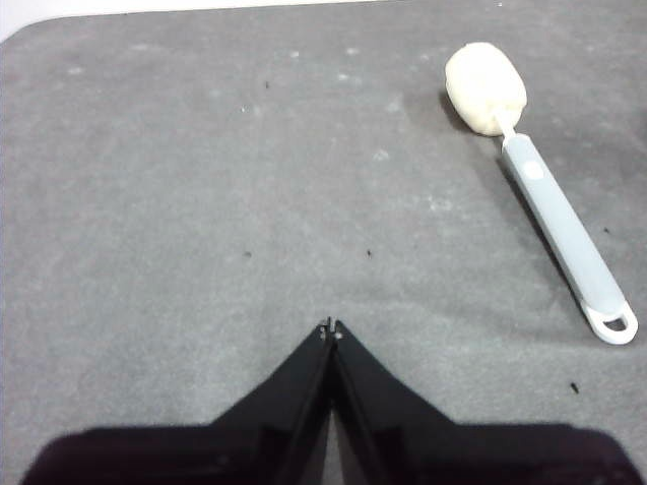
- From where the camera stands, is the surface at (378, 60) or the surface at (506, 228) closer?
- The surface at (506, 228).
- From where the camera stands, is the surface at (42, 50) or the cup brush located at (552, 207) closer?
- The cup brush located at (552, 207).
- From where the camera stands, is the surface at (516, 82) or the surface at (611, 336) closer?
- The surface at (611, 336).
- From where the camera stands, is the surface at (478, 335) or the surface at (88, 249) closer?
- The surface at (478, 335).
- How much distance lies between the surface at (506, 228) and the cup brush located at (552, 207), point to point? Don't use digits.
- Three centimetres.
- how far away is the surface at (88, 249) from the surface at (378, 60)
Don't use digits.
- Thirty-six centimetres.
